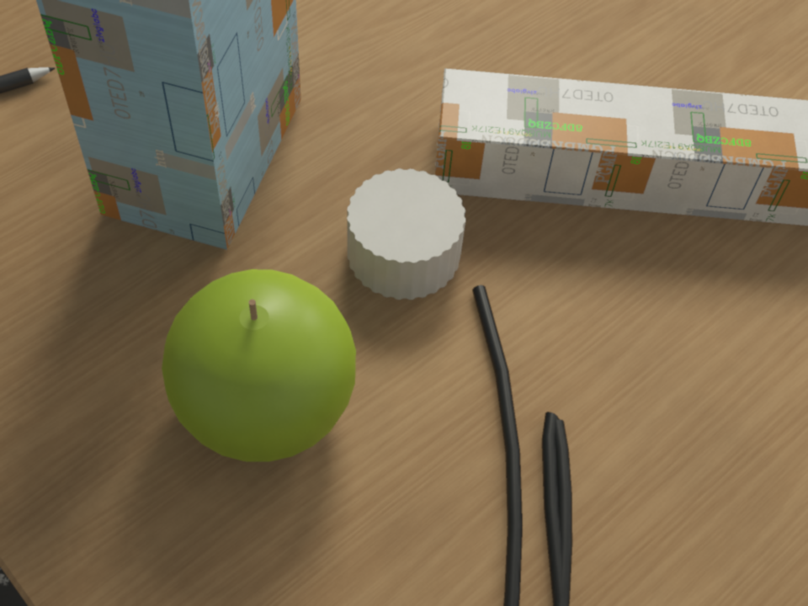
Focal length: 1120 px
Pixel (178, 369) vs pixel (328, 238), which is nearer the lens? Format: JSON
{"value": "pixel (178, 369)"}

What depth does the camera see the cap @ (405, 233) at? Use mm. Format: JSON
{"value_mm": 479}

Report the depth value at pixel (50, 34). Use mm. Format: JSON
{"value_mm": 420}

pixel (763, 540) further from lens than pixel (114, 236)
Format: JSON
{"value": false}

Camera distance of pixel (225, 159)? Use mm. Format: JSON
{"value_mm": 468}

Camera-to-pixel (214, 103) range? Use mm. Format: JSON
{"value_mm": 436}

